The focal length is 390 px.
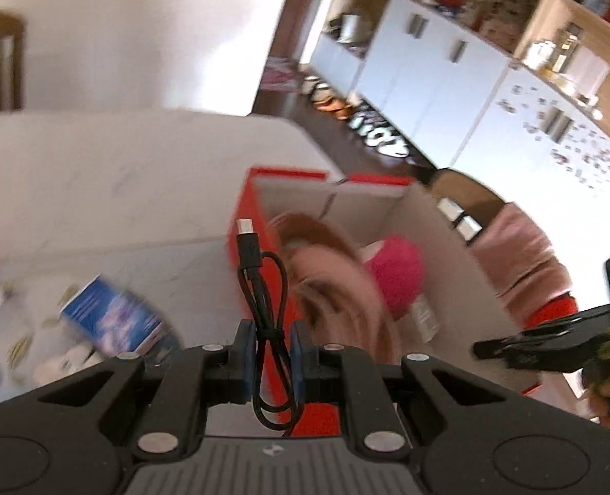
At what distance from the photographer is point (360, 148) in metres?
2.454

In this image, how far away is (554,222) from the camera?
161.3 cm

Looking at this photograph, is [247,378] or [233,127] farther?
[233,127]

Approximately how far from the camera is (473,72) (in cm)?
184.7

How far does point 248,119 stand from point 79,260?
0.405 metres

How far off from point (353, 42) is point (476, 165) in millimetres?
1462

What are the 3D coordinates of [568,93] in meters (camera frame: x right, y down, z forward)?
(1.380, -0.771, 1.531)

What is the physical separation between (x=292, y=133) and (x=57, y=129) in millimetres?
397

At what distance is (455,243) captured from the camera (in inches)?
15.74

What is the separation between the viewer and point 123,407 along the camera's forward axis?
7.2 cm

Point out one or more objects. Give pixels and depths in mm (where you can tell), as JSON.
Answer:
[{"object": "worktop", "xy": [69, 182], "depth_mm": 409}, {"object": "pink band", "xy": [326, 265]}, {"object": "red box", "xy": [273, 263]}, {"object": "coiled black cable", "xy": [263, 305]}, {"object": "pink plush", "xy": [393, 274], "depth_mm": 371}, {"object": "blue packet", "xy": [110, 319], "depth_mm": 290}]

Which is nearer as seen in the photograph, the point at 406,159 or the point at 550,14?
the point at 550,14

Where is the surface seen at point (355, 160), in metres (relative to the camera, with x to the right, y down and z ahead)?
(0.312, -0.528, 2.312)

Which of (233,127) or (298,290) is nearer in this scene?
(298,290)

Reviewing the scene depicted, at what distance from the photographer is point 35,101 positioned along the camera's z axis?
997 millimetres

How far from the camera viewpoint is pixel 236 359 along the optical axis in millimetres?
101

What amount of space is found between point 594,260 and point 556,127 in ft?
2.142

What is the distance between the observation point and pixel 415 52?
84.48 inches
